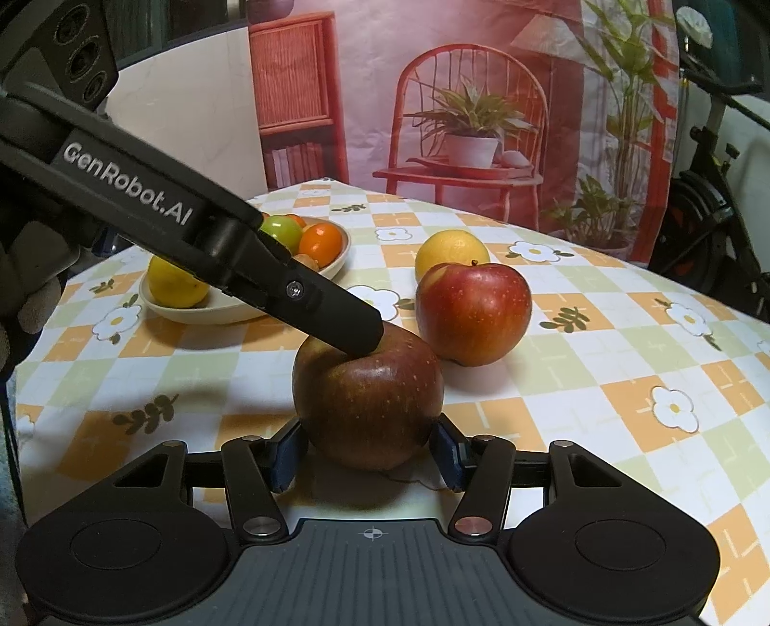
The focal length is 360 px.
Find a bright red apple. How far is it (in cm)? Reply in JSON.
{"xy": [474, 313], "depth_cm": 17.2}
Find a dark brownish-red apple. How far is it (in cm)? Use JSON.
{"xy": [371, 405], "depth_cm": 10.8}
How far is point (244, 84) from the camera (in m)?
0.895
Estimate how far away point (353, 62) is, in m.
0.654
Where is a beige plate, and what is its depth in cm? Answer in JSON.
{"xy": [217, 313], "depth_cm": 22.8}
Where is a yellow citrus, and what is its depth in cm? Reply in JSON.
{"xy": [450, 246], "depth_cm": 23.1}
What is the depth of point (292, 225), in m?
0.305
